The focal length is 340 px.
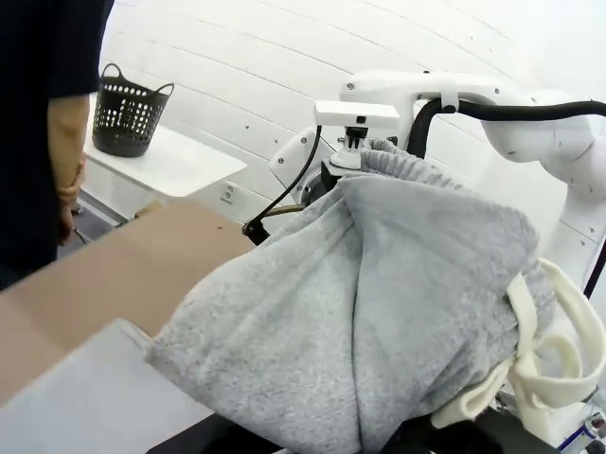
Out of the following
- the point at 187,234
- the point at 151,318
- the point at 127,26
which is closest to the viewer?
the point at 151,318

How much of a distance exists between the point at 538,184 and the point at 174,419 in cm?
184.7

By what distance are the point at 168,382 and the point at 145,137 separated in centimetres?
76.5

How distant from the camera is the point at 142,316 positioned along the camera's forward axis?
1.441ft

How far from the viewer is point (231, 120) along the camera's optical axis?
1.615 metres

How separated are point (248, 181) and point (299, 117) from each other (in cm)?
40.1

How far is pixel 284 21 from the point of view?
1454mm

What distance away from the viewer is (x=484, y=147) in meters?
1.502

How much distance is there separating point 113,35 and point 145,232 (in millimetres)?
1696

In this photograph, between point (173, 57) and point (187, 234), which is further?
point (173, 57)

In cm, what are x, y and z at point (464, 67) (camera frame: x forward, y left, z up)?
(142.7, -80.1, 81.1)

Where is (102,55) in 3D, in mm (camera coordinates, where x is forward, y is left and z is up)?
(1609, 1194, 1055)

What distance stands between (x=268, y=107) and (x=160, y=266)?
4.013 feet

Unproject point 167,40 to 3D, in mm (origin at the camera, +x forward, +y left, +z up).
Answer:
(1539, 727, 1028)

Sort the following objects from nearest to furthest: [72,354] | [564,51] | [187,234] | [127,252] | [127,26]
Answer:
[72,354] < [127,252] < [187,234] < [564,51] < [127,26]

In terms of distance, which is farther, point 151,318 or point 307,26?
point 307,26

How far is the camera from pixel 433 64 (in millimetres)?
1447

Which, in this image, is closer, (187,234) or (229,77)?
(187,234)

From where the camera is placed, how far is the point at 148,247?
58.5 cm

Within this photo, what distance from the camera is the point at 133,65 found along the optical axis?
1.605 meters

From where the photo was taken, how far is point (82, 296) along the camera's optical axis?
41.2 centimetres

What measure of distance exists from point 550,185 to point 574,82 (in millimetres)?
631

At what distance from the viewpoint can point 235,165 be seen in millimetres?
1225
